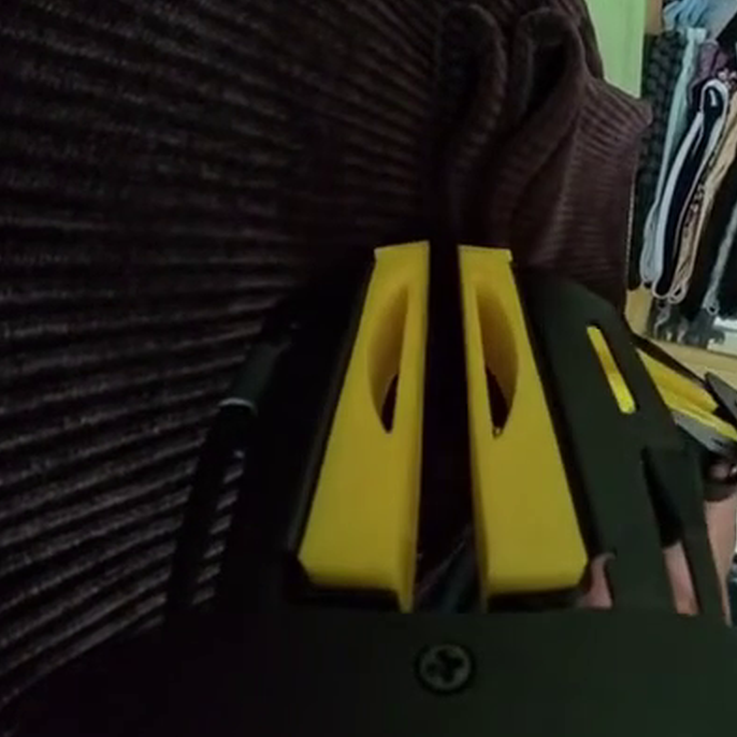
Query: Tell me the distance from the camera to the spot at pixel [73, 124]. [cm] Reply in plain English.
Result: 7 centimeters from the camera.
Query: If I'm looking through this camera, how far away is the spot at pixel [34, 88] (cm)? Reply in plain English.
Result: Maybe 6 centimeters.
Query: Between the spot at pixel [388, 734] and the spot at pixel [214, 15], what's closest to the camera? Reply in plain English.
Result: The spot at pixel [388, 734], by the look of it.
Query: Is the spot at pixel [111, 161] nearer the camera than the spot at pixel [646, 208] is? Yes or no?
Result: yes
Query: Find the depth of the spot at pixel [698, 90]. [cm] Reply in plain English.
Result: 57 centimeters from the camera.
